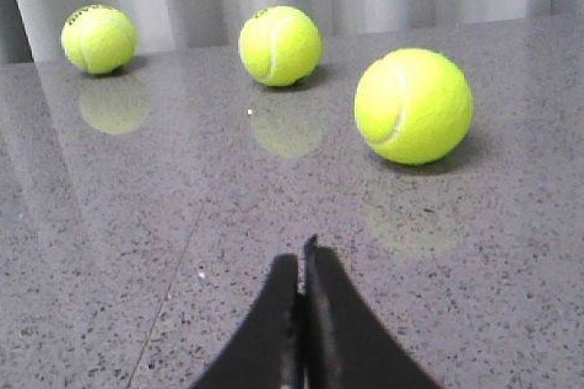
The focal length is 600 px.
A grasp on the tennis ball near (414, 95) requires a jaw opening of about 2.6 inches.
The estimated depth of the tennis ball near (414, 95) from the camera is 12.7 inches.
